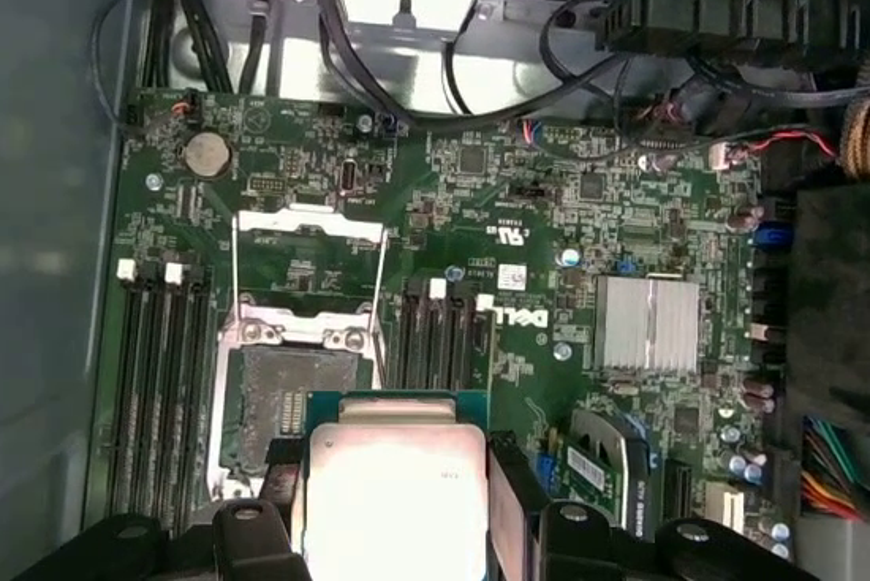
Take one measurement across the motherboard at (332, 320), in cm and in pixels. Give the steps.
Physical size ≈ 30.1 cm
Edge pixels: (105, 305), (749, 350)
Apparent size = √((749 - 105)² + (350 - 305)²) = 646 px
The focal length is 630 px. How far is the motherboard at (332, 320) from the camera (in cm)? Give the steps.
Distance = focal length · physical size / apparent size = 630 · 30.1 / 646 = 29.4 cm
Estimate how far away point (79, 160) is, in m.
0.248
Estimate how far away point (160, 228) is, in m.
0.287
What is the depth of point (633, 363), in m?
0.282
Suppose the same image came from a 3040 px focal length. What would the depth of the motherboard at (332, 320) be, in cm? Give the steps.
Distance = focal length · physical size / apparent size = 3040 · 30.1 / 646 = 141.6 cm
